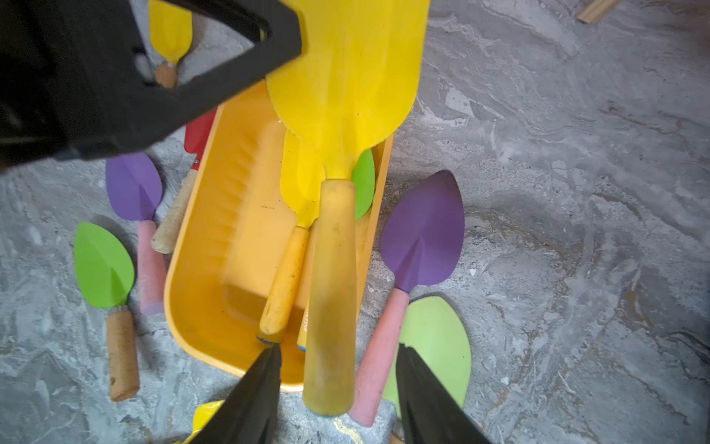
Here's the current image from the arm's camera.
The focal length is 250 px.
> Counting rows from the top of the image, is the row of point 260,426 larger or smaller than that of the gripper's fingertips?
Larger
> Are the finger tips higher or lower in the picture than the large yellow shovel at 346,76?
Lower
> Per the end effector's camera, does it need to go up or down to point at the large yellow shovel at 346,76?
Up
